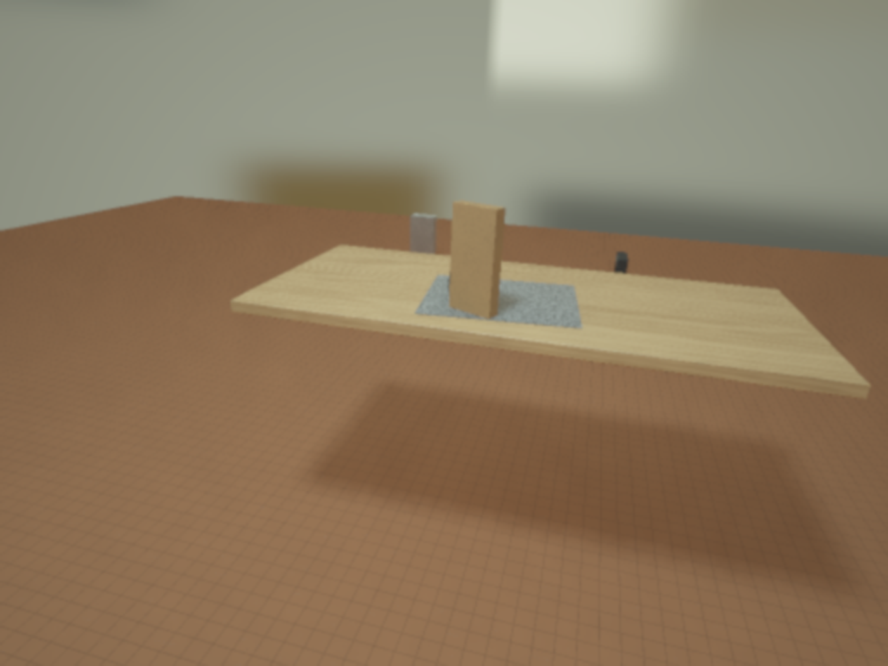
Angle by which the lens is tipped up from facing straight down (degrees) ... 68 deg
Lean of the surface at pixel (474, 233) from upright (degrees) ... 0 deg
